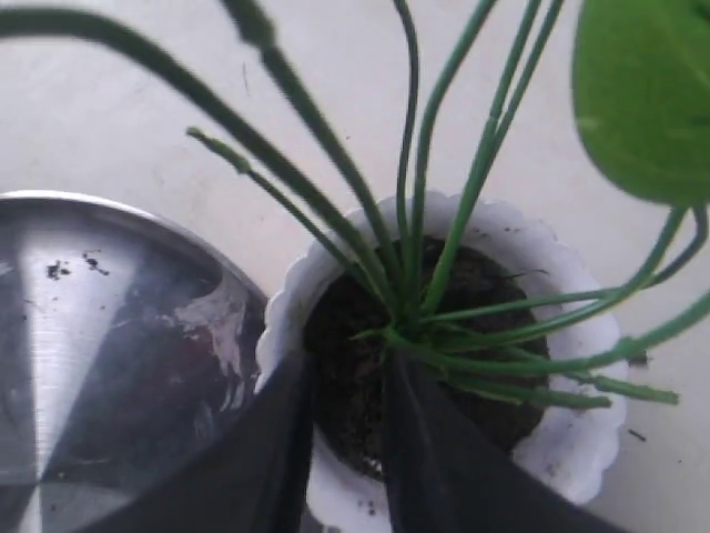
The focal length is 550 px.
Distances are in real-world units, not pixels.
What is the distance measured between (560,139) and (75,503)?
0.974ft

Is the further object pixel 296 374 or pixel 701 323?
pixel 701 323

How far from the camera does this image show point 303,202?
279 millimetres

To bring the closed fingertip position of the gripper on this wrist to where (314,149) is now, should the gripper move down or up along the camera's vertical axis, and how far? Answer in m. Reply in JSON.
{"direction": "up", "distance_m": 0.082}

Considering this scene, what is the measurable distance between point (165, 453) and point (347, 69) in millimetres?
212

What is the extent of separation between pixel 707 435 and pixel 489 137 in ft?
0.608

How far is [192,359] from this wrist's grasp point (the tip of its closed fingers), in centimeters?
15.5

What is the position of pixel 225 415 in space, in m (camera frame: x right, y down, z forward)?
(-0.059, 0.079, 0.253)

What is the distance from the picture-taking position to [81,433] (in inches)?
9.80

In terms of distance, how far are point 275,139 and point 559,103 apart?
0.157 meters

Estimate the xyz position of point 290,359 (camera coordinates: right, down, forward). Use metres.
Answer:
(-0.013, 0.023, 0.110)

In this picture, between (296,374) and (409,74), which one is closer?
(296,374)

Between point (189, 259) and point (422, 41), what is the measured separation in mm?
173

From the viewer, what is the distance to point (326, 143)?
291 millimetres

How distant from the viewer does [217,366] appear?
25.6 cm

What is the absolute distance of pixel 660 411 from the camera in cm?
27.6

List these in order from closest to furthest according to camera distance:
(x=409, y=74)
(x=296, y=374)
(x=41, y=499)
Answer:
(x=296, y=374) → (x=41, y=499) → (x=409, y=74)

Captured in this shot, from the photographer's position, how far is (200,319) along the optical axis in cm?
25.8

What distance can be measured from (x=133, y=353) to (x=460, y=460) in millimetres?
214

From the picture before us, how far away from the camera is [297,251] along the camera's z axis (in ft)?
0.920

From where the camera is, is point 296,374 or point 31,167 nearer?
point 296,374

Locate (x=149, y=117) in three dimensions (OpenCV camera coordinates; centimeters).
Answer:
(-10.7, -6.6, 28.8)

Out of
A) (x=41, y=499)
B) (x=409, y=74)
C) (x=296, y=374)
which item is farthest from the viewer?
(x=409, y=74)

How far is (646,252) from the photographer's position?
290 millimetres

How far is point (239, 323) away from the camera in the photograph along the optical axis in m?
0.259

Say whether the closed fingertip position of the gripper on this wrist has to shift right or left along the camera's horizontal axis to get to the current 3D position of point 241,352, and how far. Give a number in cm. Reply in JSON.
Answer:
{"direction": "left", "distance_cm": 5.2}

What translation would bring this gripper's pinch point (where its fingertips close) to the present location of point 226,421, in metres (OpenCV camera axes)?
(-0.058, 0.050, 0.132)
